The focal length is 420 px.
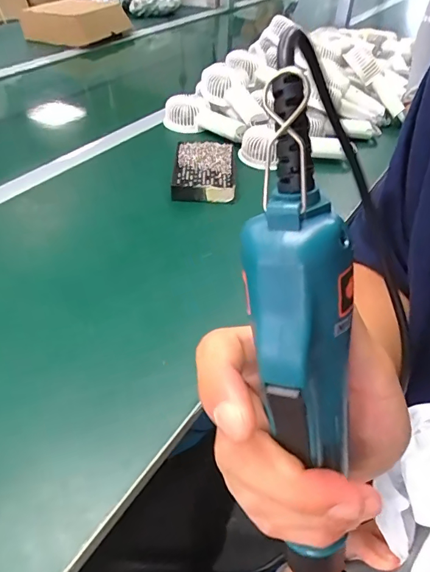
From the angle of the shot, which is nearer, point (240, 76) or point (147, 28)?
point (240, 76)

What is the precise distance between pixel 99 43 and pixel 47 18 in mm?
132

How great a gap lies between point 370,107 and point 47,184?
22.34 inches

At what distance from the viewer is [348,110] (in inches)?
28.48

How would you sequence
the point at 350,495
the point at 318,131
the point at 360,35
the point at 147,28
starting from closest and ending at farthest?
the point at 350,495
the point at 318,131
the point at 360,35
the point at 147,28

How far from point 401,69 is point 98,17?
29.59 inches

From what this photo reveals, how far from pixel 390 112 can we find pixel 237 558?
0.76m

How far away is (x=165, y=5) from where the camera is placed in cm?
136.2

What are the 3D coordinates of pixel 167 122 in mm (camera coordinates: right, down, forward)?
(-85, -292, 743)

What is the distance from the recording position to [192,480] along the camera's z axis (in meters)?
0.50

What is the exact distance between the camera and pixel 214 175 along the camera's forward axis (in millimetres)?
610

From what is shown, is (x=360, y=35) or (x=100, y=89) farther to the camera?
(x=360, y=35)

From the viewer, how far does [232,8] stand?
5.009 ft

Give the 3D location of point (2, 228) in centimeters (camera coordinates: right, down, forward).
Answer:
(-27.5, -7.4, 53.8)

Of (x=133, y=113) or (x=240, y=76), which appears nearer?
(x=240, y=76)

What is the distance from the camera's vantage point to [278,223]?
0.12 m

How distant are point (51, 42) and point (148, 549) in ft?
3.81

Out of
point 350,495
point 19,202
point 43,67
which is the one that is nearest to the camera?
point 350,495

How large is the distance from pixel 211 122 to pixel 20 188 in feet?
1.10

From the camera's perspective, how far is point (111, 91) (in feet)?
3.44

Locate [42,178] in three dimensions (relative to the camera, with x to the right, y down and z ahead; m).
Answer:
(-0.273, -0.171, 0.661)

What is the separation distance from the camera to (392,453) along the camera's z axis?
0.621ft

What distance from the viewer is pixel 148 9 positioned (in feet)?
4.39
